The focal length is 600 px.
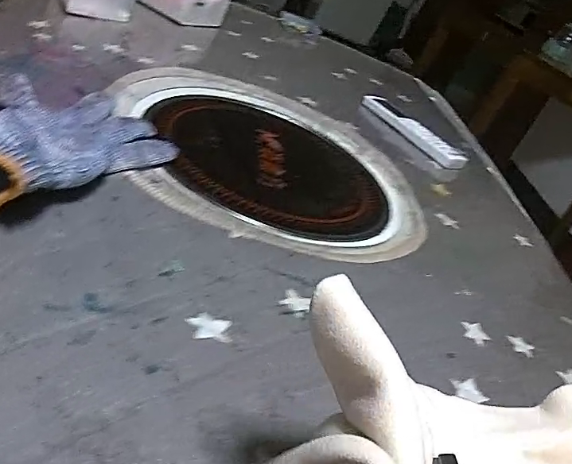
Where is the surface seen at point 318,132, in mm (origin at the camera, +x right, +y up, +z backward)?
(33, 108, -637)

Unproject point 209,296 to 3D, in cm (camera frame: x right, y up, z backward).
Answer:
(-4.4, -3.6, -33.2)

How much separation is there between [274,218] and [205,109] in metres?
0.178

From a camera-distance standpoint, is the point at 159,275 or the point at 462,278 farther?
the point at 462,278

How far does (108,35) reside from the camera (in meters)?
0.631

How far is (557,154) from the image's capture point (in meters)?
2.787

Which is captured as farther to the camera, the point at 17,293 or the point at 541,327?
the point at 541,327

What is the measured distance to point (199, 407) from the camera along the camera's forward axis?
0.263m

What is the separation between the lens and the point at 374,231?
0.493 m

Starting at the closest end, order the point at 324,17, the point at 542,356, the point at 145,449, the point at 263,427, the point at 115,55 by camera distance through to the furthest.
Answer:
the point at 145,449 < the point at 263,427 < the point at 542,356 < the point at 115,55 < the point at 324,17

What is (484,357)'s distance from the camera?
390 mm

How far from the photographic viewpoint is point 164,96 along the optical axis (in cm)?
55.4

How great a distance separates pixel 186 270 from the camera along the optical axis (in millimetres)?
343

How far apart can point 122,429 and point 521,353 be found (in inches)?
12.13

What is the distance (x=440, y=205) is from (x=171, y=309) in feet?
1.207

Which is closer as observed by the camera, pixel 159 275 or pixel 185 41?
pixel 159 275

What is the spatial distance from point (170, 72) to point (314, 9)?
4.218 metres

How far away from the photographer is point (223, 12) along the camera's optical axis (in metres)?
0.801

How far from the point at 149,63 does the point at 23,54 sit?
14.0 centimetres

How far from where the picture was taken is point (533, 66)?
2.083 m

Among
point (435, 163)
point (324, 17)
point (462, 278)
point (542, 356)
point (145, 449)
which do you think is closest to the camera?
point (145, 449)

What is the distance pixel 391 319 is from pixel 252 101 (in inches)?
13.11

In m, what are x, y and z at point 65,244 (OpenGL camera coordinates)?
(-0.126, -0.003, -0.321)
